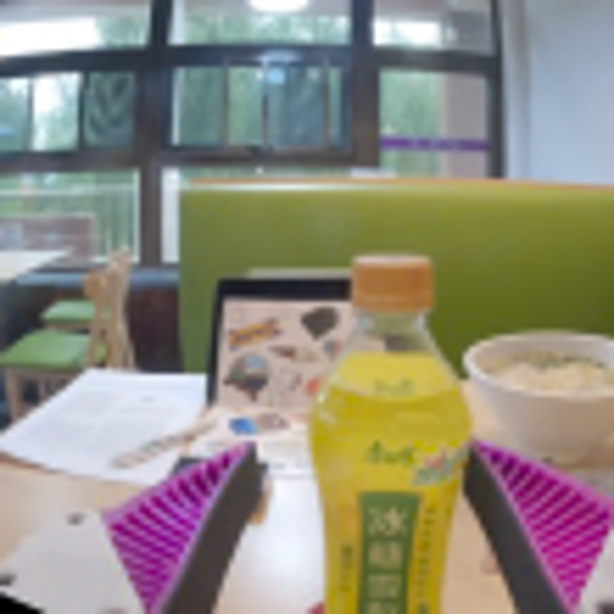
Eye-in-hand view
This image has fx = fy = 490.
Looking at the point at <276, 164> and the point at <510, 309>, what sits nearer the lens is the point at <510, 309>.
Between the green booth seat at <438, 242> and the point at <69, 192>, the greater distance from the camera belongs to the point at <69, 192>.
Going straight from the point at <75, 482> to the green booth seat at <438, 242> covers 3.8 feet.
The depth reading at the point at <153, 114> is 9.2 feet.
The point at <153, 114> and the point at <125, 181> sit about 1.5 feet from each other.
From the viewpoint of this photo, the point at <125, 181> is 9.5 feet away.
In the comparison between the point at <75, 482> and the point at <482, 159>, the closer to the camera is the point at <75, 482>.
